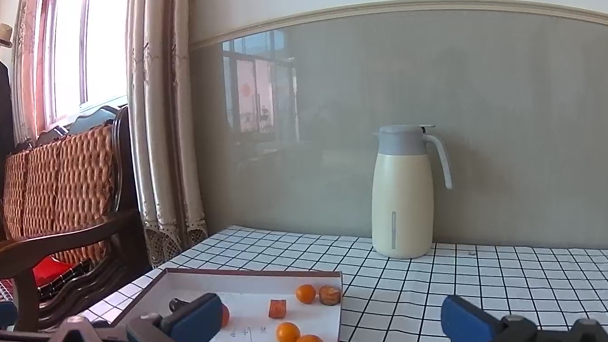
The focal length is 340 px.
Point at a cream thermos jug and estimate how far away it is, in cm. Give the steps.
Location: (403, 194)
Opposite edges: (412, 125), (412, 258)
Apparent size = 258 − 125 = 133 px
Real size ≈ 26.9 cm
Distance from the camera = focal length × real size ÷ apparent size = 340 × 26.9 ÷ 133 = 68.8 cm
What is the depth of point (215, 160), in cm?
93.2
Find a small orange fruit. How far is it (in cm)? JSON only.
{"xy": [304, 293], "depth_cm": 54.0}
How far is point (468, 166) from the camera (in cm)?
71.3
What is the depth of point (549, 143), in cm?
63.5
